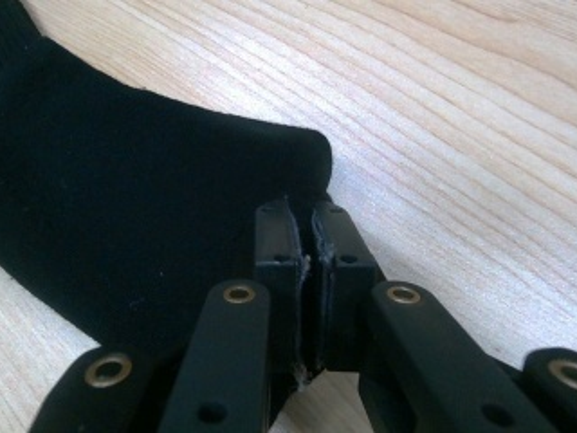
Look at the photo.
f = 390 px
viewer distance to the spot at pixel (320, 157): 116 mm
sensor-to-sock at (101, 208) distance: 117 mm
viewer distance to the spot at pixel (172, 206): 115 mm
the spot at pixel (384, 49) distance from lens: 151 mm
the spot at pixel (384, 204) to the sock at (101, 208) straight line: 89 mm
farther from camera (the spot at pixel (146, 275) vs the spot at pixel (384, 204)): the spot at pixel (384, 204)
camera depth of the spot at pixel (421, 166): 131 mm
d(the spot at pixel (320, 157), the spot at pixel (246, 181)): 23 mm
